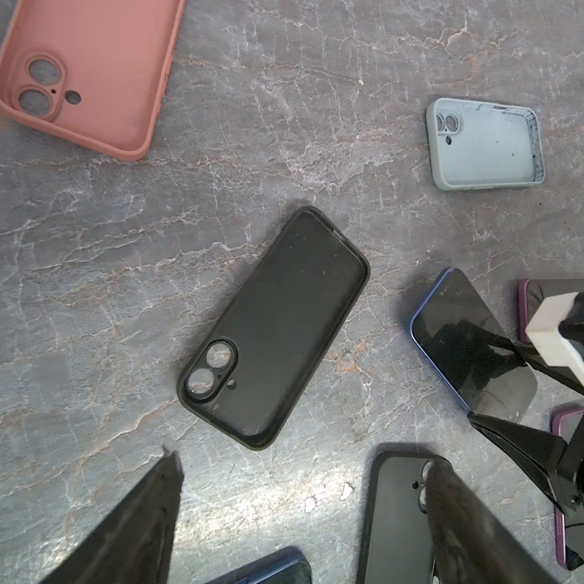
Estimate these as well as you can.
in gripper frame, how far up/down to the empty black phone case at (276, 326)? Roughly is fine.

4 centimetres down

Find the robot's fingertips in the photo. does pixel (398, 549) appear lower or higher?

lower

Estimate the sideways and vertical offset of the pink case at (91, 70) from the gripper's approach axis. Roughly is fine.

12 centimetres to the left, 11 centimetres up

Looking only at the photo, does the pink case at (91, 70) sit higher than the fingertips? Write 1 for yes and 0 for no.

1

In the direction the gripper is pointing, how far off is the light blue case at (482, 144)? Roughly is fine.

28 centimetres

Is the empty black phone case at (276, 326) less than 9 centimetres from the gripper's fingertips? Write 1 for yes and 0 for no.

0

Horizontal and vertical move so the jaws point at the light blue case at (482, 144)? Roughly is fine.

18 centimetres to the right, 6 centimetres up

